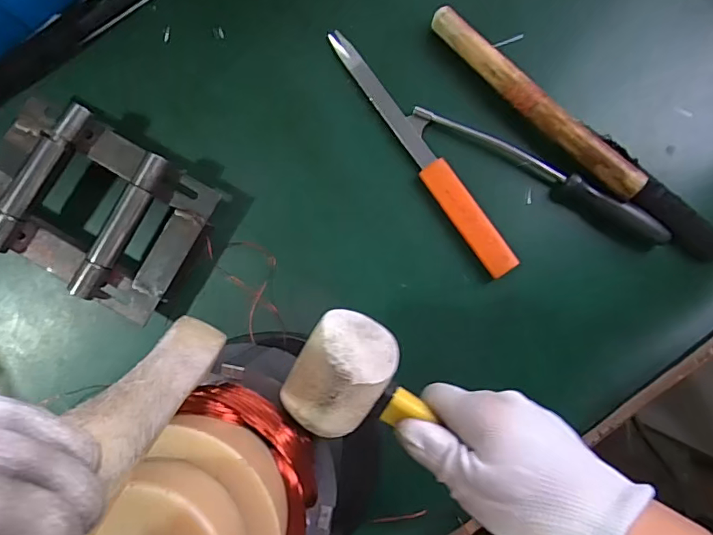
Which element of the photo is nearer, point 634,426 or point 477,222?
point 477,222

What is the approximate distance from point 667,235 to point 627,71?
0.149 m

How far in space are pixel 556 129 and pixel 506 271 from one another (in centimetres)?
13.1

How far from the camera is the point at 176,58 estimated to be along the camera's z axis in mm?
482

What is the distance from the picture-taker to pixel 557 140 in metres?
0.447

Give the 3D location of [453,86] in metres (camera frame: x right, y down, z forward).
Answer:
(0.092, -0.173, 0.483)

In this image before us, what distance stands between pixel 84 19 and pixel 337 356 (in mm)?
431

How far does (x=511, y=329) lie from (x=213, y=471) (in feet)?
0.988

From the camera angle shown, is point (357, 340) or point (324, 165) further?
point (324, 165)

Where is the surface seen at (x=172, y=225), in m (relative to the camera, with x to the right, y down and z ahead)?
(-0.161, -0.037, 0.443)

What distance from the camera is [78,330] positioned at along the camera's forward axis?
0.473 metres

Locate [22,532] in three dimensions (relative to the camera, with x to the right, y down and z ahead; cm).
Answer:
(-6.2, 4.9, 9.4)

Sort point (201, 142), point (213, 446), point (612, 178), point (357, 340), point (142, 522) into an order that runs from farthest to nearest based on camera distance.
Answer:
point (201, 142), point (612, 178), point (357, 340), point (213, 446), point (142, 522)

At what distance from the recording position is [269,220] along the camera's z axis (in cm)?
47.2

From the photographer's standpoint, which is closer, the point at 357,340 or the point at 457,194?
the point at 357,340

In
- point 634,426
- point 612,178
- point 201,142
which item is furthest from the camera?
point 634,426

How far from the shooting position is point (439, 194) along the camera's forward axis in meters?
0.453

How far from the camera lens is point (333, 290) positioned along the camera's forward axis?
0.464m

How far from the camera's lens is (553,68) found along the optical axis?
18.74 inches

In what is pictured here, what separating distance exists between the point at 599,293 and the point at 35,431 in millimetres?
441

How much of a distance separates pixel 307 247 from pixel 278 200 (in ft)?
0.173

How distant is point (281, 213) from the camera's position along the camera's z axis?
471 mm

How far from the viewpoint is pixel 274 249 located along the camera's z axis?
0.469 meters
